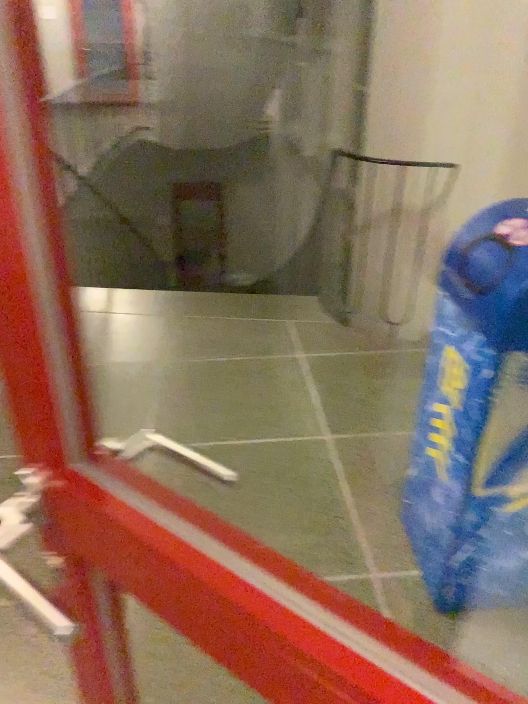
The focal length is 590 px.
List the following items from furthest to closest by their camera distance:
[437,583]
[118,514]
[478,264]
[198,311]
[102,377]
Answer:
[198,311], [102,377], [437,583], [478,264], [118,514]

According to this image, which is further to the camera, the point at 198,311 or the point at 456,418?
the point at 198,311

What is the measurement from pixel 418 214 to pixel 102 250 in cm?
235

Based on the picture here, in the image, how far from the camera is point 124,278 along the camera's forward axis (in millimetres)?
4422

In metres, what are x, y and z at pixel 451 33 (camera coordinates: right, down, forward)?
(0.92, -1.52, 2.85)

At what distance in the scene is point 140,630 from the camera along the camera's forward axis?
5.34ft

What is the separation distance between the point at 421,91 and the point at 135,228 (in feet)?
7.96

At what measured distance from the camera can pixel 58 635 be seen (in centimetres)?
77

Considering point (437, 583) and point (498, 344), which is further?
point (437, 583)

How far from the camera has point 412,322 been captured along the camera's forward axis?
304 centimetres

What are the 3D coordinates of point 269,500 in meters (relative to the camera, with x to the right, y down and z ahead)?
(0.02, 0.55, 2.07)

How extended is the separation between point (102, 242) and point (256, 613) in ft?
14.1

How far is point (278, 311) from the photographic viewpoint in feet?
11.4

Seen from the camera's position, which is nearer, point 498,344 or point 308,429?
point 498,344

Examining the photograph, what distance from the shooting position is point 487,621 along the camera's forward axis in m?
1.65

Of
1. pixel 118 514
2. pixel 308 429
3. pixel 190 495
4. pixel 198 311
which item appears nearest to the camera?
pixel 118 514

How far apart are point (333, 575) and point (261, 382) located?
111cm

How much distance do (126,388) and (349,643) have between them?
2.40 m

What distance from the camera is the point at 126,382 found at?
107 inches

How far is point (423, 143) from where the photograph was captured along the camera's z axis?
3.27 m

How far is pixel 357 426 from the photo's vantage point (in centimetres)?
247

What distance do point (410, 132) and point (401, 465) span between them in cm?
217

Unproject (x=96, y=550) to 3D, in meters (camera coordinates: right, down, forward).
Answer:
(-0.14, 0.17, 0.48)
